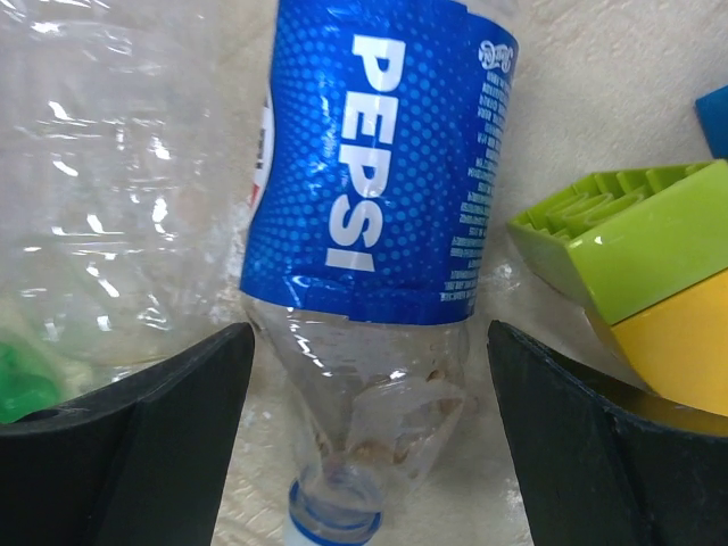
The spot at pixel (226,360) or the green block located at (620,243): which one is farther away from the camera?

I'd go with the spot at pixel (226,360).

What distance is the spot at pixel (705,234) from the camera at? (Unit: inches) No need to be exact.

It's 3 inches away.

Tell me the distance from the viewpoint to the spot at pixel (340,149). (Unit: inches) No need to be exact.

4 inches.

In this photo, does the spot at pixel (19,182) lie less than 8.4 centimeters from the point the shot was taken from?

Nope.

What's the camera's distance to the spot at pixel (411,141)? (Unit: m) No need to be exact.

The camera is 0.10 meters from the spot at pixel (411,141).

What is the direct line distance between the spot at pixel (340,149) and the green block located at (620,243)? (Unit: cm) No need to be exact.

Just about 6 centimeters.

